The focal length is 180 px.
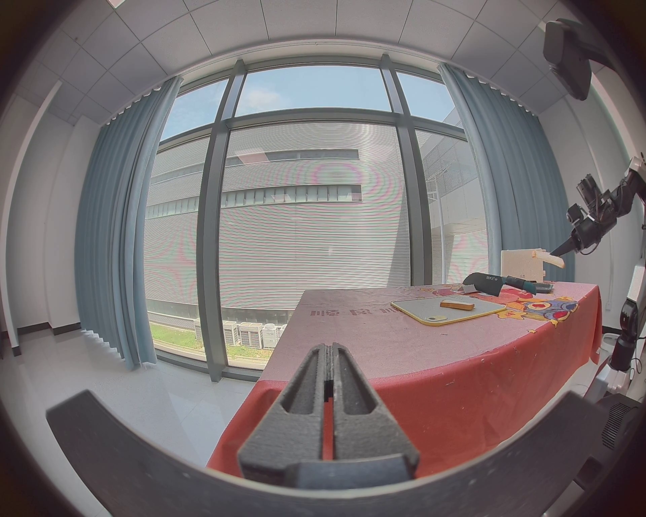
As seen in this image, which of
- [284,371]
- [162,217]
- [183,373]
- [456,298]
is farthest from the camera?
[162,217]

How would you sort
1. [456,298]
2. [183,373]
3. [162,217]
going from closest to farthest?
[456,298]
[183,373]
[162,217]

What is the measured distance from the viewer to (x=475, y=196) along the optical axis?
3.537 feet

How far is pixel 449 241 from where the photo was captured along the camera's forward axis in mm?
1090

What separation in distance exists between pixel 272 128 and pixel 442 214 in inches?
57.27

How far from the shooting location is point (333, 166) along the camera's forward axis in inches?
45.59

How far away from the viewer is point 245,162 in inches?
46.51

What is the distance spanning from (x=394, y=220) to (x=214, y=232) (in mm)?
1290

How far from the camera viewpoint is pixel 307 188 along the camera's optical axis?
1.163m

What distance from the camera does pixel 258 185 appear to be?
1176 millimetres

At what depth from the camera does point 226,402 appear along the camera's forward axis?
87.1cm

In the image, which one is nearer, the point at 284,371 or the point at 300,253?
the point at 284,371

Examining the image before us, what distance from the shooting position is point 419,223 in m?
1.062

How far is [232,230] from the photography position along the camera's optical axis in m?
1.186

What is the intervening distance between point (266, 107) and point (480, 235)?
2056 mm

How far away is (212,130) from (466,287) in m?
1.830

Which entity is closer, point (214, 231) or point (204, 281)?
point (204, 281)

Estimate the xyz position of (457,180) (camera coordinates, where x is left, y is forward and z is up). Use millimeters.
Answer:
(-1044, 1089, 610)

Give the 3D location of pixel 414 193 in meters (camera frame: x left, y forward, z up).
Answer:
(-0.625, 1.079, 0.447)

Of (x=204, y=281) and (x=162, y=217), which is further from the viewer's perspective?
(x=162, y=217)

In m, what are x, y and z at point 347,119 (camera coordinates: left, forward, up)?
(-0.192, 1.137, 1.082)

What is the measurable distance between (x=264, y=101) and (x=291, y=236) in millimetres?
1270

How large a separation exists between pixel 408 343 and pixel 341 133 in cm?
141.6
